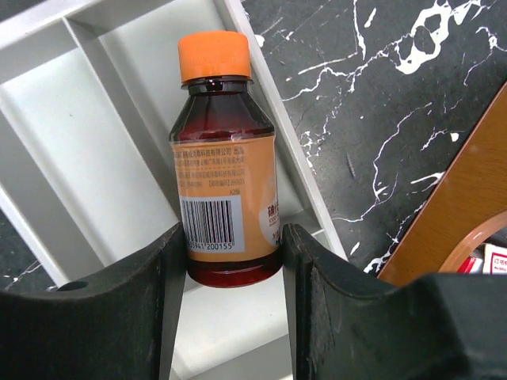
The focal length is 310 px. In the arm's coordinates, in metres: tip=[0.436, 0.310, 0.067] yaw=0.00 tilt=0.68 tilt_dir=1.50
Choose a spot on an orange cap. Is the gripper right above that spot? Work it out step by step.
Orange cap: pixel (215, 53)
Spot straight below the gripper: (237, 228)
Offset right in the picture ≈ -0.008 m
Offset up in the picture ≈ 0.073 m
Picture right, in the arm's axes = (cos(yaw), sin(yaw)) = (cos(0.00), sin(0.00)) = (1.000, 0.000)
Picture up, in the arm's axes = (-sin(yaw), cos(yaw)) = (0.000, 1.000)
Move = offset right × picture right + offset up × picture up = -0.008 × (1.000, 0.000) + 0.073 × (0.000, 1.000) = (-0.008, 0.073) m
New position = tip + move = (0.436, 0.310) + (-0.008, 0.073) = (0.428, 0.383) m
Length of the move = √((-0.008)² + 0.073²) = 0.073 m
Lined up (within 0.02 m)? 0.073 ≥ 0.02, so no
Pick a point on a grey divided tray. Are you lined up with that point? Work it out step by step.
Grey divided tray: pixel (92, 98)
Spot straight below the gripper: (237, 228)
Offset right in the picture ≈ -0.077 m
Offset up in the picture ≈ 0.063 m
Picture right, in the arm's axes = (cos(yaw), sin(yaw)) = (cos(0.00), sin(0.00)) = (1.000, 0.000)
Picture up, in the arm's axes = (-sin(yaw), cos(yaw)) = (0.000, 1.000)
Move = offset right × picture right + offset up × picture up = -0.077 × (1.000, 0.000) + 0.063 × (0.000, 1.000) = (-0.077, 0.063) m
New position = tip + move = (0.436, 0.310) + (-0.077, 0.063) = (0.359, 0.373) m
Length of the move = √((-0.077)² + 0.063²) = 0.099 m
Lined up (within 0.02 m)? 0.099 ≥ 0.02, so no
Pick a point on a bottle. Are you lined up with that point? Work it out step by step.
Bottle: pixel (223, 134)
Spot straight below the gripper: (237, 228)
Offset right in the picture ≈ -0.006 m
Offset up in the picture ≈ 0.044 m
Picture right, in the arm's axes = (cos(yaw), sin(yaw)) = (cos(0.00), sin(0.00)) = (1.000, 0.000)
Picture up, in the arm's axes = (-sin(yaw), cos(yaw)) = (0.000, 1.000)
Move = offset right × picture right + offset up × picture up = -0.006 × (1.000, 0.000) + 0.044 × (0.000, 1.000) = (-0.006, 0.044) m
New position = tip + move = (0.436, 0.310) + (-0.006, 0.044) = (0.430, 0.354) m
Length of the move = √((-0.006)² + 0.044²) = 0.044 m
Lined up (within 0.02 m)? 0.044 ≥ 0.02, so no
